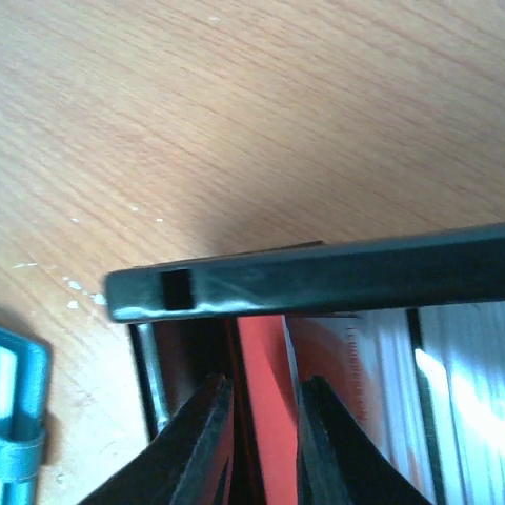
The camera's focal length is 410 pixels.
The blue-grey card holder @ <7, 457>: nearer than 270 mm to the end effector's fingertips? yes
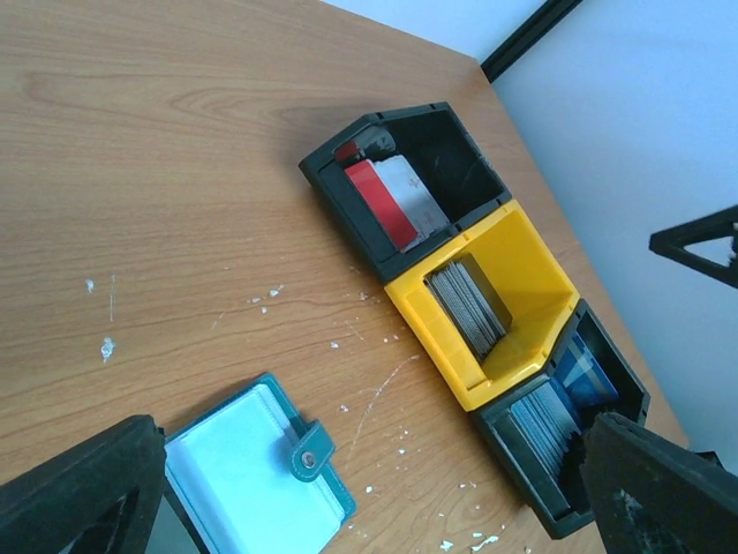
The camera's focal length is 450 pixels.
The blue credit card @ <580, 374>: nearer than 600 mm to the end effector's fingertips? yes
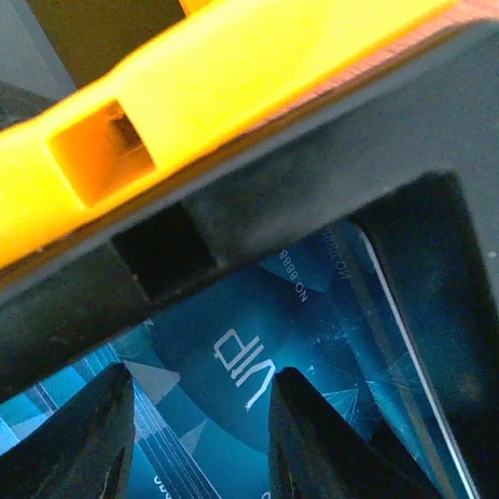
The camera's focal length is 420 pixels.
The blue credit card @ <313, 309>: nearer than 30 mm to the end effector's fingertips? no
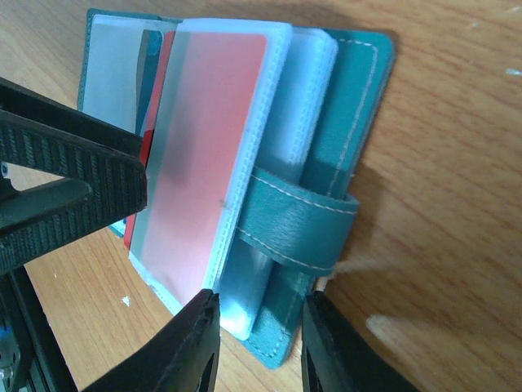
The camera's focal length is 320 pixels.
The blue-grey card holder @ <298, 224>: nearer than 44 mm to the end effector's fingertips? yes
